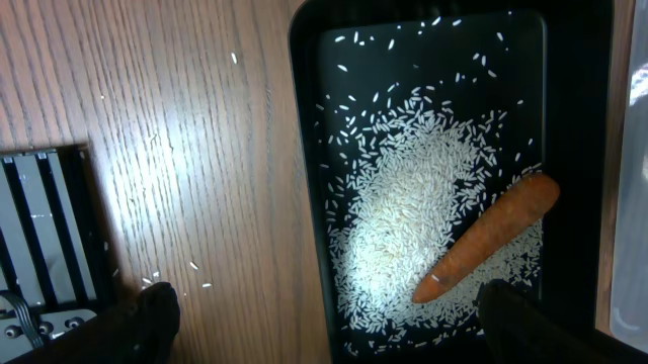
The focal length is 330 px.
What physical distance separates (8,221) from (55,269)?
0.135ft

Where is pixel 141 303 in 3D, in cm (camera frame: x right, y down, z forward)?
(-4.6, 3.0, 8.2)

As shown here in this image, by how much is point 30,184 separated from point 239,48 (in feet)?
0.52

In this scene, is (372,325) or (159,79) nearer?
(159,79)

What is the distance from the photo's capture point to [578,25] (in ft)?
0.67

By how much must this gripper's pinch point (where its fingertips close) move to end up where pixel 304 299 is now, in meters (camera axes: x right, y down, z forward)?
(-0.016, 0.057, 0.159)

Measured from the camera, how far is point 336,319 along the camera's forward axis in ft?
0.84

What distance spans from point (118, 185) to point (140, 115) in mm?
51

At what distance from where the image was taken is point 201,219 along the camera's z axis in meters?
0.23

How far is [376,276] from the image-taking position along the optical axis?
252 mm

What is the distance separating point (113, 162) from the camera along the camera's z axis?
0.22m

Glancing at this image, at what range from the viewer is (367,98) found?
0.22 metres

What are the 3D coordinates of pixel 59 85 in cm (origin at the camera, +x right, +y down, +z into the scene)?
(-17.2, -6.2, 20.9)

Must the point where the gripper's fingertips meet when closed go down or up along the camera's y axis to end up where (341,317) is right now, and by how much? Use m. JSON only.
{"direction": "down", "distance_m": 0.073}

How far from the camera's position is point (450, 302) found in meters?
0.26

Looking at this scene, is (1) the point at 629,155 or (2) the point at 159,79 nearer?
(2) the point at 159,79

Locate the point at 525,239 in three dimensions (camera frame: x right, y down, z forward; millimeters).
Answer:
(156, 44, 255)

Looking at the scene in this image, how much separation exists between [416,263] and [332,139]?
115 millimetres

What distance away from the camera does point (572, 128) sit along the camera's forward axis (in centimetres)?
22.1

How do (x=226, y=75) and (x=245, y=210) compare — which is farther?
(x=245, y=210)

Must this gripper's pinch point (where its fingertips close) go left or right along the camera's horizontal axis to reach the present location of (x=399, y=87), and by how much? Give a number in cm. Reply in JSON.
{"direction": "right", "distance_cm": 5.1}

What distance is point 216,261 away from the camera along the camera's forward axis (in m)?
0.24

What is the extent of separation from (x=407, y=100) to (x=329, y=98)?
0.05 meters

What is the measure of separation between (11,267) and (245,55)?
0.21 m

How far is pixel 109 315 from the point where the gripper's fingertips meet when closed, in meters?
0.05
